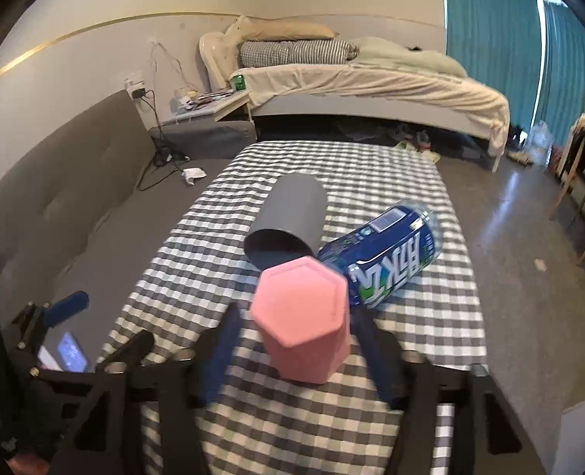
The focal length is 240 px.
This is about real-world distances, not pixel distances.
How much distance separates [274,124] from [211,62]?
0.792 metres

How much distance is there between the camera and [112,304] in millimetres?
478

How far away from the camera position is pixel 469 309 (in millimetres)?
186

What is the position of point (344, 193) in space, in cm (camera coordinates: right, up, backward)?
(7.4, 6.4, -33.6)

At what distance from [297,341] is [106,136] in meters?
1.094

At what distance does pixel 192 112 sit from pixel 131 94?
362mm

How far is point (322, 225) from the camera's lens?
0.778 feet

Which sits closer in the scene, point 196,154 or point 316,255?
point 316,255

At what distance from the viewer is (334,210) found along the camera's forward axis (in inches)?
12.28

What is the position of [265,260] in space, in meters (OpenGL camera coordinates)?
(-0.028, -0.023, -0.248)

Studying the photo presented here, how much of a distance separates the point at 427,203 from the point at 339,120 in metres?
1.743

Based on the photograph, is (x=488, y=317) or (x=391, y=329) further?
(x=488, y=317)

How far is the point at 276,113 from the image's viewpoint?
4.955 ft

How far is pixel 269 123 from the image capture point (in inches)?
74.84

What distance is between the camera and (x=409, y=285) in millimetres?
218

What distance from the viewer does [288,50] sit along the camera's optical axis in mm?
1326

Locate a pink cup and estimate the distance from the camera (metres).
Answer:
(302, 316), 0.106 metres

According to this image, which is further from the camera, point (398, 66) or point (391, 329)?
point (398, 66)
